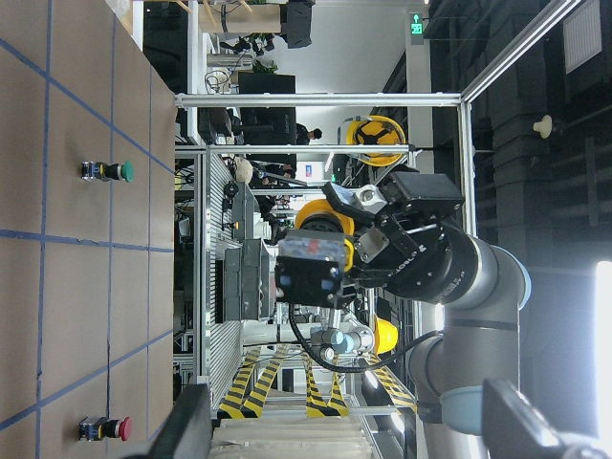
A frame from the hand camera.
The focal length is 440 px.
Query: How far back from the lens is the surface at column 19, row 127?
Result: approximately 23.2 inches
Query: Has the surface at column 140, row 433 got more than 30 inches of space between it and the camera?
Result: yes
Query: Tell me whether the surface at column 41, row 361 is closer to the camera than the surface at column 231, row 185.
Result: yes
Query: Which is nearer to us in this shot, the surface at column 115, row 234 or the surface at column 207, row 241?
Result: the surface at column 115, row 234
Query: How far away does the surface at column 141, row 356 sit from the point where this was shot?
Result: approximately 41.4 inches
